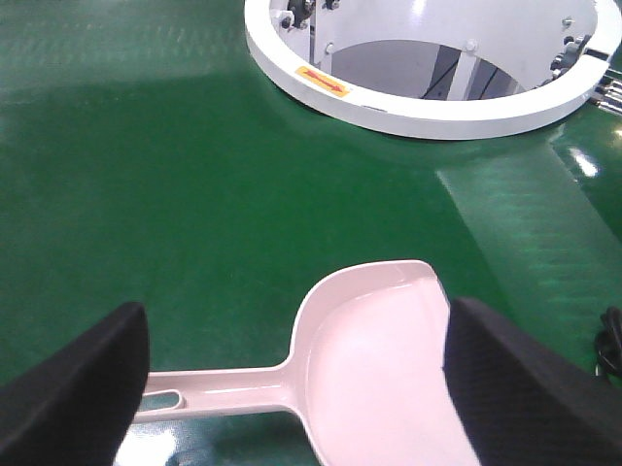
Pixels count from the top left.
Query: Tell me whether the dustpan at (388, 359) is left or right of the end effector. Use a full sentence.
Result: Relative to the end effector, the dustpan at (388, 359) falls on the right.
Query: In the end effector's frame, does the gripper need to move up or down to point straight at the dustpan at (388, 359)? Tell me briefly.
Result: It's down.
